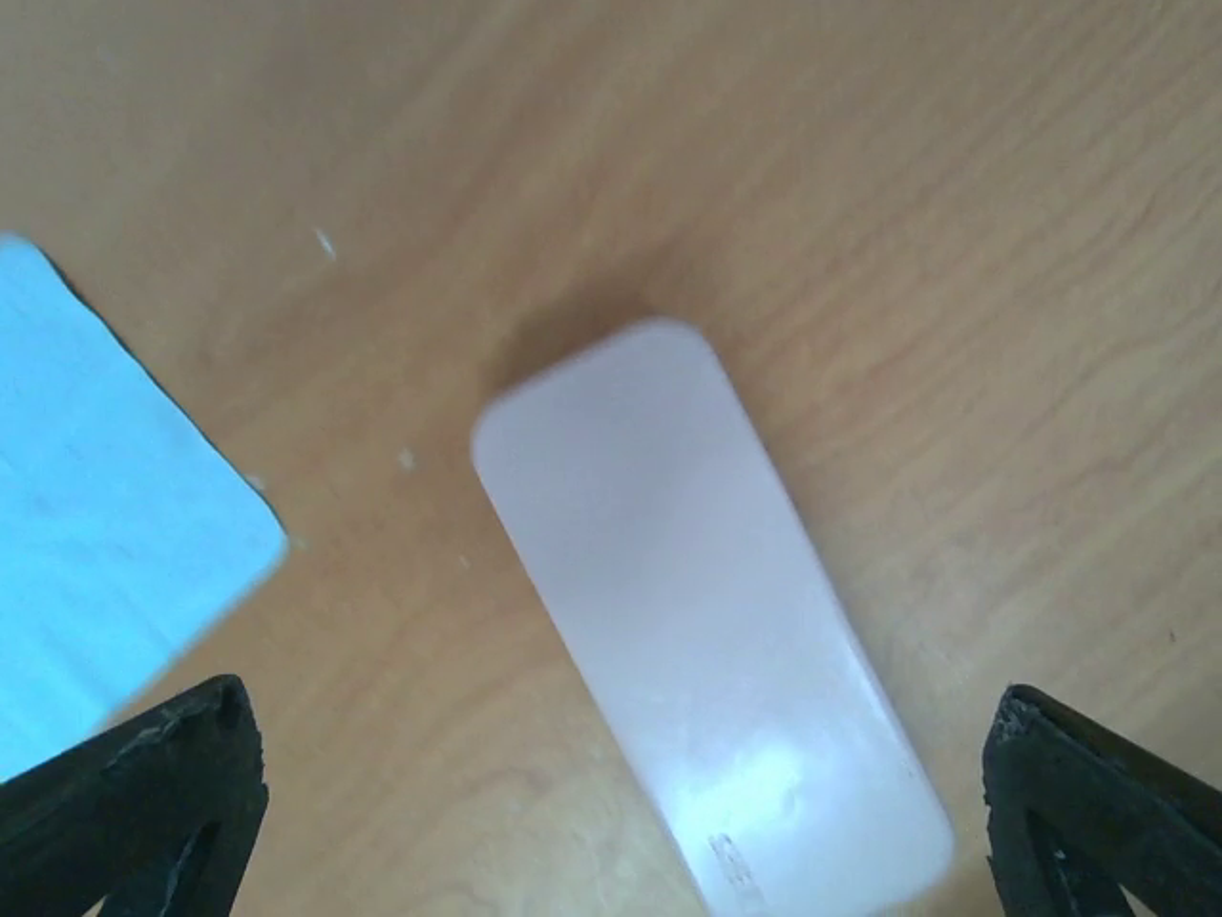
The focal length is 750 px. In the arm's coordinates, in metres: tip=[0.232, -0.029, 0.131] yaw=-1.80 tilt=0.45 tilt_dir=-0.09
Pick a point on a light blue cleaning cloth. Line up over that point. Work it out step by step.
Light blue cleaning cloth: pixel (134, 533)
Where the gripper would land: (649, 569)
Offset right in the picture: about -0.161 m
Offset up in the picture: about 0.004 m
Picture right, in the arm's axes = (cos(yaw), sin(yaw)) = (cos(-1.80), sin(-1.80)) = (-0.227, -0.974)
Picture up, in the arm's axes = (-sin(yaw), cos(yaw)) = (0.974, -0.227)
Move = offset right * picture right + offset up * picture up = -0.161 * (-0.227, -0.974) + 0.004 * (0.974, -0.227) = (0.040, 0.156) m
Target = tip + move = (0.232, -0.029) + (0.040, 0.156) = (0.272, 0.127) m
Distance to move = sqrt(0.040^2 + 0.156^2) = 0.161 m
Lined up before the move (within 0.02 m)? 0.161 >= 0.02, so no
